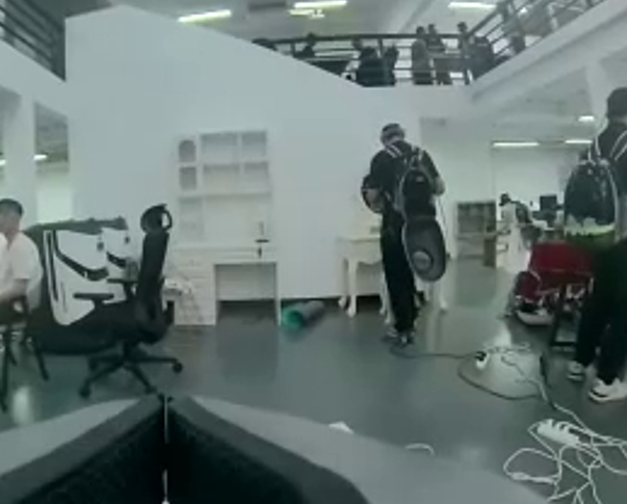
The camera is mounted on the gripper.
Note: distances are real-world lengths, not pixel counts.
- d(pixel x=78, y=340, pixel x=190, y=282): 4 feet
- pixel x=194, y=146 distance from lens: 14 feet
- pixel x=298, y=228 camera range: 16 feet
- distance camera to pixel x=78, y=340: 10 feet
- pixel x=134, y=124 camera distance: 14 feet
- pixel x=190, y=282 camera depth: 13 feet
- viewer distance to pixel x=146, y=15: 13 feet
